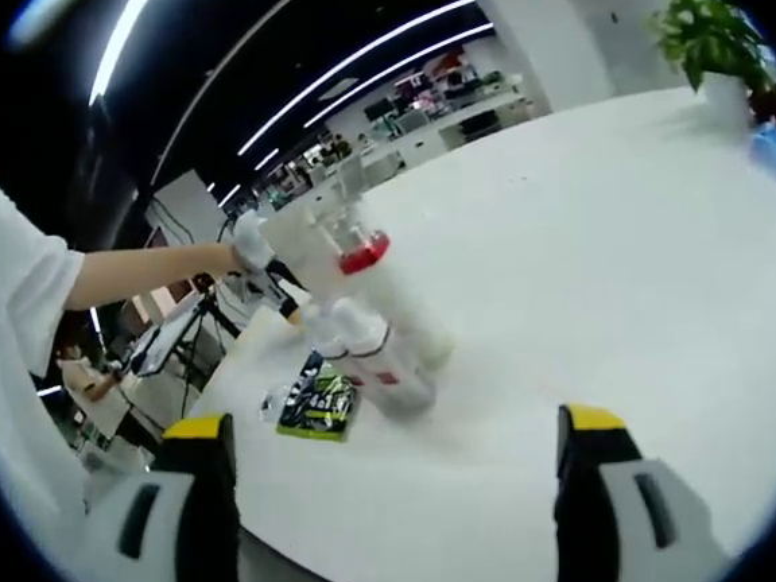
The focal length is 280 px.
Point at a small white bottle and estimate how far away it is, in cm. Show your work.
Position in the image: (384, 356)
Edge pixels: (363, 369), (400, 338)
Size in the image = sqrt((400 - 363)^2 + (369 - 338)^2) = 48 px
Actual size: about 3.5 cm
Depth = focal length * actual size / size in the image = 280 * 3.5 / 48 = 20.4 cm
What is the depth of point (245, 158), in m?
4.41
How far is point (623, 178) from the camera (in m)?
0.30
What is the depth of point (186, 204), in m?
3.49
